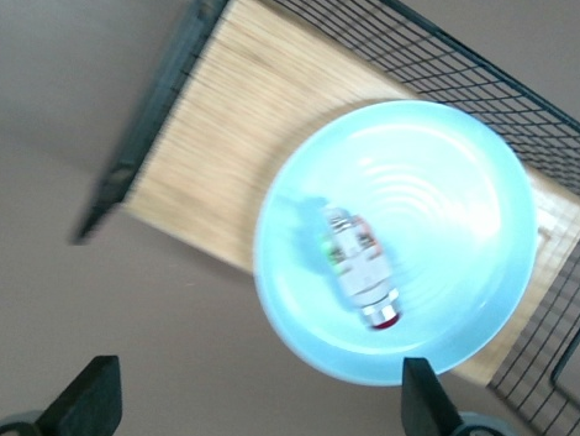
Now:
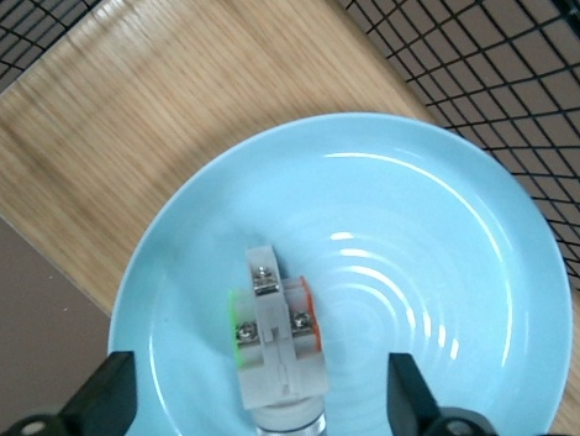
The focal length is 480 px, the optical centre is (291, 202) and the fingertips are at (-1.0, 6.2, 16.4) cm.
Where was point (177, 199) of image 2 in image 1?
[271, 192]
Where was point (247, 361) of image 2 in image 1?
[341, 271]
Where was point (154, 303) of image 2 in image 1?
[276, 256]
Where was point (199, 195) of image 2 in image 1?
[284, 186]
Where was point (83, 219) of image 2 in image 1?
[216, 220]
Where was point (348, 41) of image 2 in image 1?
[342, 59]
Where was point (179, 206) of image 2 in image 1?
[275, 196]
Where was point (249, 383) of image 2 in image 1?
[346, 282]
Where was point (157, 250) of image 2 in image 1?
[269, 225]
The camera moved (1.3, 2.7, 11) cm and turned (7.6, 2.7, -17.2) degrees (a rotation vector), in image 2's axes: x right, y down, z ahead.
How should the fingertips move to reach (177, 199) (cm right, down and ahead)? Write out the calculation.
Same point in image 1: (271, 192)
Lens distortion: small
Corrected for the turn = (271, 192) rotated by (-7.6, -2.7, 17.2) degrees = (243, 246)
Parallax in x = 243 − 177 = 66 px
Pixels from centre = 243 − 291 = -48 px
Depth = (focal length × move right − pixels from centre × move ahead) / parallax = (480 × 1.3 − (-48) × 11) / 66 = (624 − (-528)) / 66 = 1152 / 66 = 17.5 cm
Right of the camera = (x − centre x) × depth / focal length = (177 − 291) × 17.5 / 480 = -4.2 cm
Down from the camera = (y − centre y) × depth / focal length = (199 − 202) × 17.5 / 480 = -0.1 cm
Offset = (right, down, depth) − fingertips = (-4.2, -0.1, 17.5) − (-1.0, 6.2, 16.4) = (-3.2, -6.3, 1.1) cm
Between the fingers? no
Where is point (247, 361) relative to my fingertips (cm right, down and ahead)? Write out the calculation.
Same point in image 1: (341, 271)
Lens distortion: small
Corrected for the turn = (341, 271) rotated by (-7.6, -2.7, 17.2) degrees = (287, 345)
Parallax in x = 287 − 247 = 40 px
Pixels from centre = 287 − 291 = -4 px
Depth = (focal length × move right − pixels from centre × move ahead) / parallax = (480 × 1.3 − (-4) × 11) / 40 = (624 − (-44)) / 40 = 668 / 40 = 16.7 cm
Right of the camera = (x − centre x) × depth / focal length = (247 − 291) × 16.7 / 480 = -1.5 cm
Down from the camera = (y − centre y) × depth / focal length = (361 − 202) × 16.7 / 480 = 5.5 cm
Offset = (right, down, depth) − fingertips = (-1.5, 5.5, 16.7) − (-1.0, 6.2, 16.4) = (-0.5, -0.7, 0.3) cm
Between the fingers? yes
